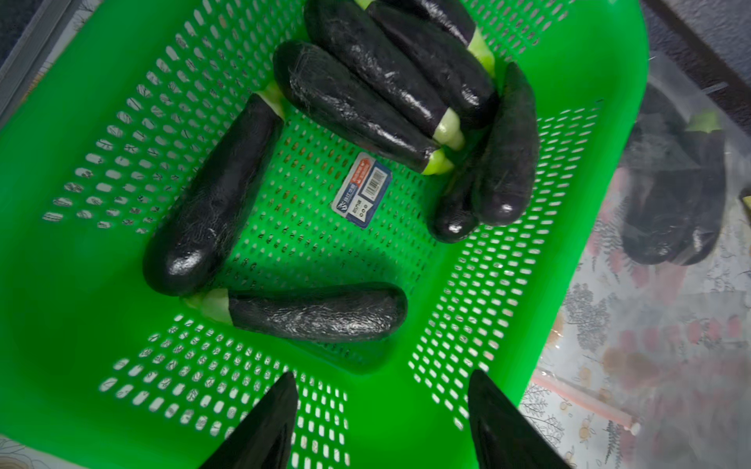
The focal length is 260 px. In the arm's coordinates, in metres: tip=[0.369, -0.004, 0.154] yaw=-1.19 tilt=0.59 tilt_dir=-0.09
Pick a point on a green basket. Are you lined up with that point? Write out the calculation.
Green basket: pixel (129, 383)
Where the gripper would land: (341, 318)
Error right in the image: about -0.108 m
Error up in the image: about -0.017 m
Image right, in the arm's axes = (cos(yaw), sin(yaw)) = (cos(-1.19), sin(-1.19)) = (0.372, -0.928)
Image up, in the arm's axes = (-sin(yaw), cos(yaw)) = (0.928, 0.372)
Move = error right * image right + error up * image up = -0.108 * (0.372, -0.928) + (-0.017) * (0.928, 0.372) = (-0.056, 0.094) m
New position = tip + move = (0.369, -0.004) + (-0.056, 0.094) = (0.313, 0.090) m
Distance to move = sqrt((-0.056)^2 + 0.094^2) = 0.109 m
Lined up (within 0.02 m)? 0.109 >= 0.02, so no
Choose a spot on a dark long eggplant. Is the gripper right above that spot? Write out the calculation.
Dark long eggplant: pixel (189, 248)
Where the gripper would land: (341, 318)
Error right in the image: about -0.093 m
Error up in the image: about 0.046 m
Image right, in the arm's axes = (cos(yaw), sin(yaw)) = (cos(-1.19), sin(-1.19)) = (0.372, -0.928)
Image up, in the arm's axes = (-sin(yaw), cos(yaw)) = (0.928, 0.372)
Move = error right * image right + error up * image up = -0.093 * (0.372, -0.928) + 0.046 * (0.928, 0.372) = (0.008, 0.103) m
New position = tip + move = (0.369, -0.004) + (0.008, 0.103) = (0.377, 0.099) m
Distance to move = sqrt(0.008^2 + 0.103^2) = 0.103 m
Lined up (within 0.02 m)? 0.103 >= 0.02, so no
